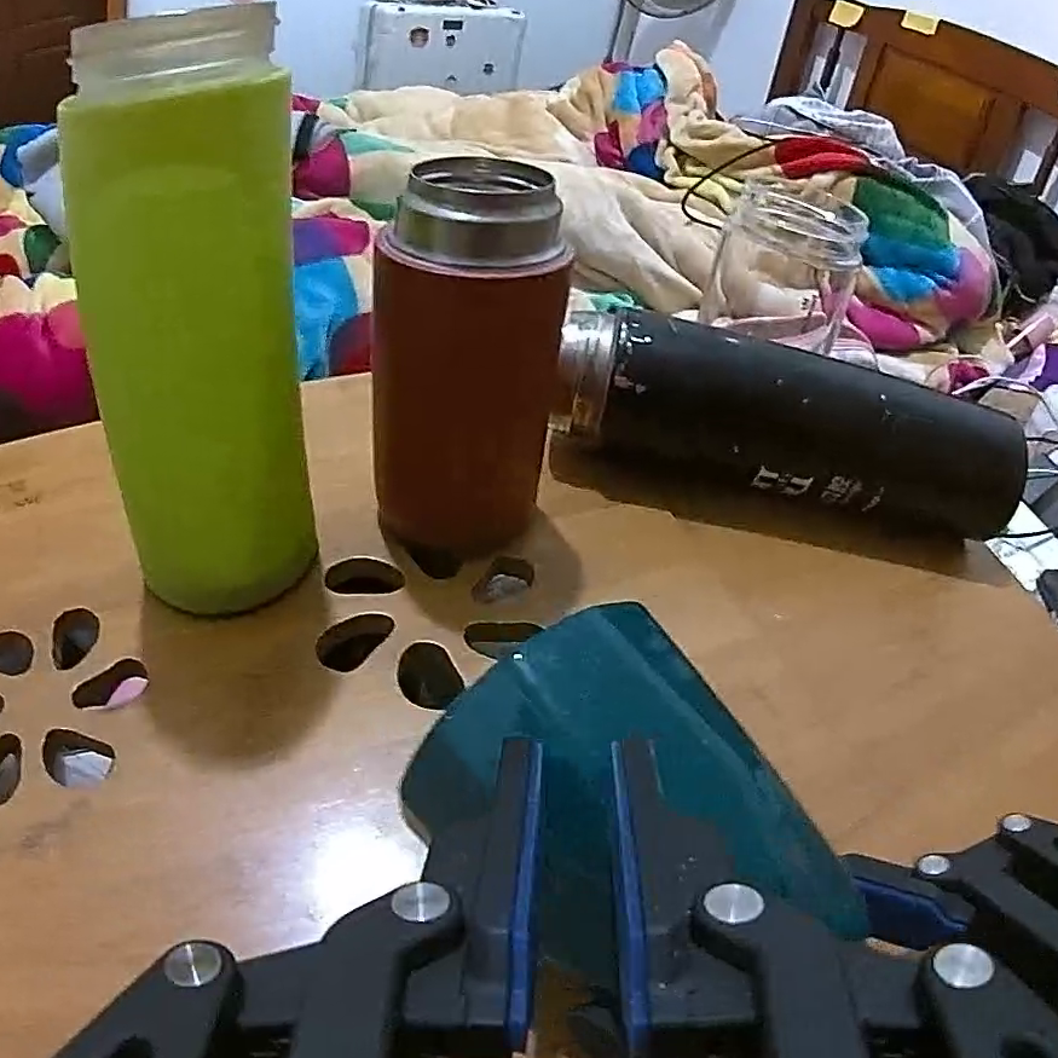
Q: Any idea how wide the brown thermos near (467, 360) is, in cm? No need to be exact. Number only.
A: 6
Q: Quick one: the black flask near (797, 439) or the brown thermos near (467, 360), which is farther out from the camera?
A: black flask
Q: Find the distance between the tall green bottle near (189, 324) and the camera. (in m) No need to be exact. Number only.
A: 0.15
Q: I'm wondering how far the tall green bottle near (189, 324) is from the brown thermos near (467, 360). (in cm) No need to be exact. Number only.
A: 8
